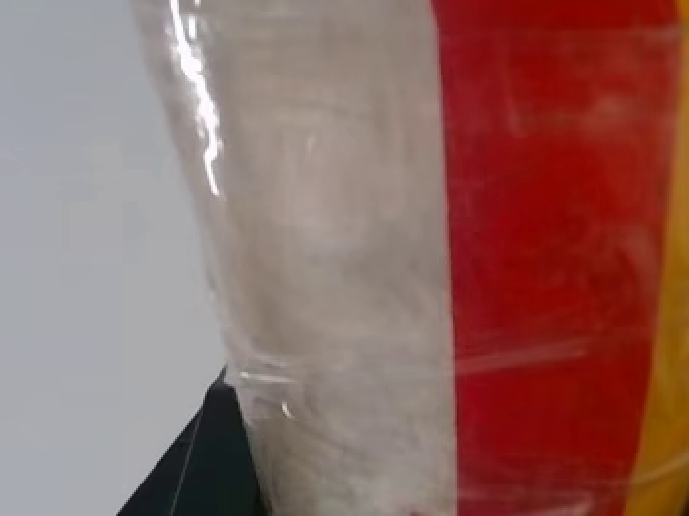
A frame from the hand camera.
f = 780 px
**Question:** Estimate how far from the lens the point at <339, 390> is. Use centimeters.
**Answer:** about 6.5 centimeters

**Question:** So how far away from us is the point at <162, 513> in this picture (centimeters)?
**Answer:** about 6.5 centimeters

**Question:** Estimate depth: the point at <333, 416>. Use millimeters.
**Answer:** about 66 millimeters

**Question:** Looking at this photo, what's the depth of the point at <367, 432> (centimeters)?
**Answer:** about 6.5 centimeters

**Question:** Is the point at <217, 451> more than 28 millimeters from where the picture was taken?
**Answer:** yes

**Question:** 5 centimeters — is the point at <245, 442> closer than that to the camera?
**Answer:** no

